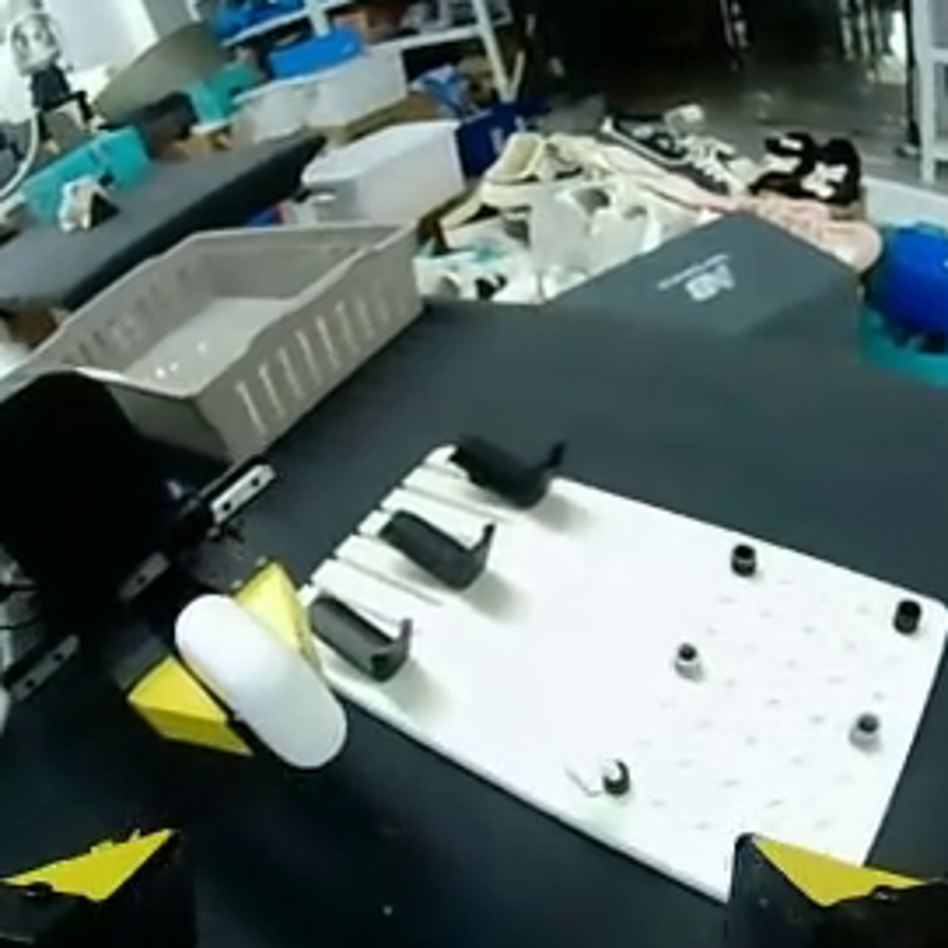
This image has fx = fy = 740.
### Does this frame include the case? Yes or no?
yes

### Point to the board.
column 729, row 715

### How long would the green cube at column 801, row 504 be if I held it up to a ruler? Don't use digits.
can't see any green cube

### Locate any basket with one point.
column 348, row 313

